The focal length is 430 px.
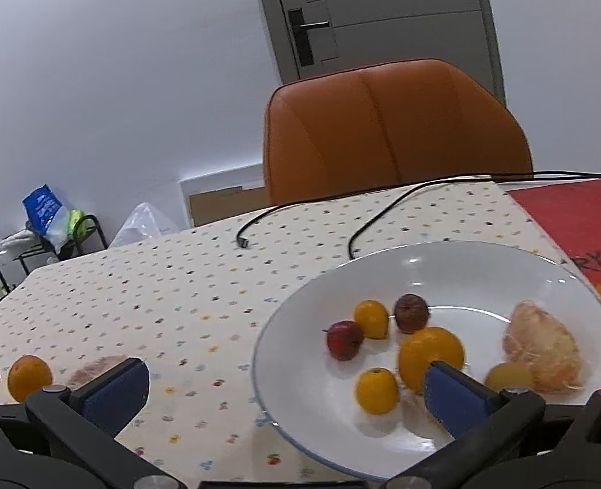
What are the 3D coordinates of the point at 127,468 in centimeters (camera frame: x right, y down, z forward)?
(-2.7, 3.5, 5.8)

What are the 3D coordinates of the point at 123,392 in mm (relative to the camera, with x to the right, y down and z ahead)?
(-48, 40, 106)

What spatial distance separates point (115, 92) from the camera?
1.649 m

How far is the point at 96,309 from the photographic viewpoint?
16.78 inches

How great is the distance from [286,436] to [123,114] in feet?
5.924

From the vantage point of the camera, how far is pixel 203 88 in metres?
1.631

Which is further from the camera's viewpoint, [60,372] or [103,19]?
[103,19]

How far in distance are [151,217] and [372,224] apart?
1394mm

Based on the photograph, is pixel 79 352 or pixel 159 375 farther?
pixel 79 352

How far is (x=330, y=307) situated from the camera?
11.57 inches

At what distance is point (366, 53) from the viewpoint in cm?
153.3

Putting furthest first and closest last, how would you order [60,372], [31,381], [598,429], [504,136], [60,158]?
[60,158]
[504,136]
[60,372]
[31,381]
[598,429]

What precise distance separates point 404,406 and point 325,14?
159.0cm

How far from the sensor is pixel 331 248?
16.95 inches

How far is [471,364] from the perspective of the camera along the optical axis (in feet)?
0.782

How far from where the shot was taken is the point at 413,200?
1.617 feet

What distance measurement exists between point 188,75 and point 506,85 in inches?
50.15
